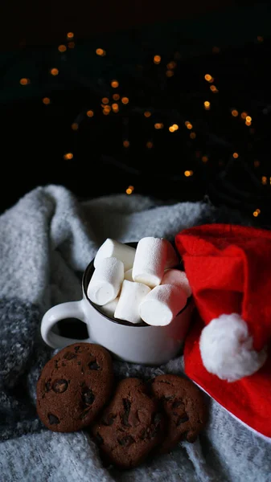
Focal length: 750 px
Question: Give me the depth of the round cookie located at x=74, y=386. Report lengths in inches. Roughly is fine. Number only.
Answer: 23

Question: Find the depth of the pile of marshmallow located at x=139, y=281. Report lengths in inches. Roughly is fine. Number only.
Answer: 24

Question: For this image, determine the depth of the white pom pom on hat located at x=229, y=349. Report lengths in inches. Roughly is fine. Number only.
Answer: 21

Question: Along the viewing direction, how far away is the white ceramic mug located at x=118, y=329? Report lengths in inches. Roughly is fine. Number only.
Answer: 24

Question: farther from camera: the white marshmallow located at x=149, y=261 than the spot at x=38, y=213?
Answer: nope

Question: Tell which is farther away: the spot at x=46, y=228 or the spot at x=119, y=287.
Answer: spot at x=46, y=228

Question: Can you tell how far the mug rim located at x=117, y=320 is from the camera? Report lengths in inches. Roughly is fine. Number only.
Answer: 24

